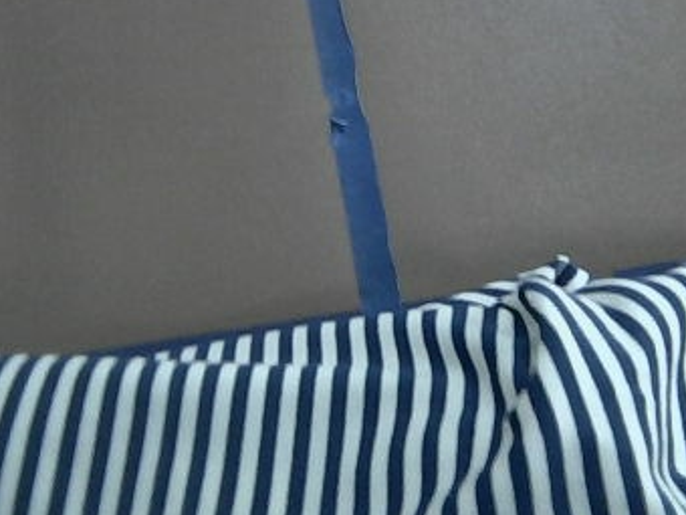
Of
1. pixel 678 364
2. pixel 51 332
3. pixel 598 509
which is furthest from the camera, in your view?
pixel 51 332

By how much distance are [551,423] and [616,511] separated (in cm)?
2.0

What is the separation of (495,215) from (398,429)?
0.205ft

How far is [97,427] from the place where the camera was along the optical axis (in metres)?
0.209

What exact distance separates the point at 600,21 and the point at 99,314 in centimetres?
15.1

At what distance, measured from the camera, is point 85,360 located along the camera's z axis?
0.219 m

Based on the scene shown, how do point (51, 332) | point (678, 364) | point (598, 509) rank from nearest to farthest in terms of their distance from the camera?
point (598, 509) → point (678, 364) → point (51, 332)

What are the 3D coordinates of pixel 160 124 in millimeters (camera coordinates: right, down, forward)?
(-48, -35, 242)

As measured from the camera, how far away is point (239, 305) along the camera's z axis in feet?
0.757

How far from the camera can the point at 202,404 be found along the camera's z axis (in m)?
0.209

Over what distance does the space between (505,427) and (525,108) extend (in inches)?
3.45

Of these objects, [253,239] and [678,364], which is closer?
[678,364]

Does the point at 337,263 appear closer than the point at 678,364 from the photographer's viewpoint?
No

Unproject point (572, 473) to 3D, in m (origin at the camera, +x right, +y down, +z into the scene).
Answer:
(0.045, 0.042, 0.187)

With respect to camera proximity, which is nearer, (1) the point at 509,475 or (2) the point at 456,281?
(1) the point at 509,475

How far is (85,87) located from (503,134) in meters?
0.111

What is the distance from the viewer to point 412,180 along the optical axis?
238 millimetres

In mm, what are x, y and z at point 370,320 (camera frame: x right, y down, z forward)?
(6, 14, 218)

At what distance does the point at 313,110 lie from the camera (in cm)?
24.3

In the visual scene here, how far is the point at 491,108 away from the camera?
0.242m

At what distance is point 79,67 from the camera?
0.808 feet

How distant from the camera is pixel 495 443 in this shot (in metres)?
0.198
